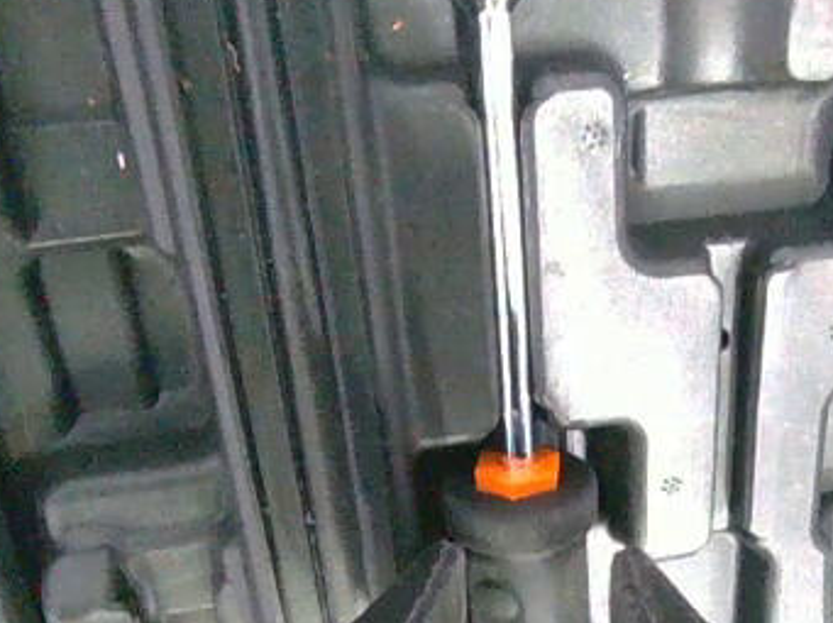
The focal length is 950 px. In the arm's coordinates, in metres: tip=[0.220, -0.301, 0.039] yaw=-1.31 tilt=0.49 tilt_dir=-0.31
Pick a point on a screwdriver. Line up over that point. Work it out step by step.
Screwdriver: at (526, 511)
Going straight down, the gripper lands at: (531, 562)
Error right in the picture ≈ -0.001 m
Error up in the picture ≈ 0.009 m
Picture right, in the arm's axes = (cos(yaw), sin(yaw)) = (cos(-1.31), sin(-1.31)) = (0.258, -0.966)
Picture up, in the arm's axes = (-sin(yaw), cos(yaw)) = (0.966, 0.258)
Move = error right × picture right + error up × picture up = -0.001 × (0.258, -0.966) + 0.009 × (0.966, 0.258) = (0.008, 0.003) m
Target = tip + move = (0.220, -0.301) + (0.008, 0.003) = (0.228, -0.298) m
Length of the move = √(0.008² + 0.003²) = 0.009 m
Lined up before the move (within 0.02 m)? 0.009 < 0.02, so yes
